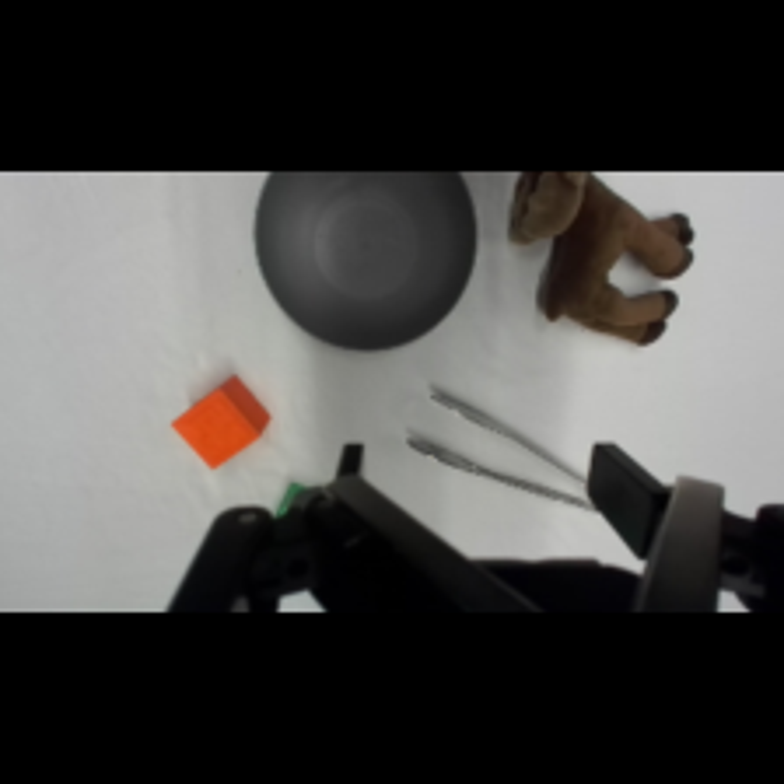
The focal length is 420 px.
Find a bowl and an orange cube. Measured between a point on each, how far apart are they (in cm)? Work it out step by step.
Bowl: pixel (365, 257), depth ≈ 39.3 cm
Orange cube: pixel (222, 421), depth ≈ 37.7 cm
Gap in the image plane ≈ 19.8 cm
Depth gap = 39.3 - 37.7 = 1.6 cm
Total distance = √(gap in the image plane² + depth gap²) = √(19.8² + 1.6²) = 19.9 cm
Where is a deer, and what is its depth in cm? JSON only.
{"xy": [596, 264], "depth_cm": 36.4}
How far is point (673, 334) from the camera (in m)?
0.438
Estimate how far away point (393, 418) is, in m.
0.438
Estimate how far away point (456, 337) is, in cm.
42.1
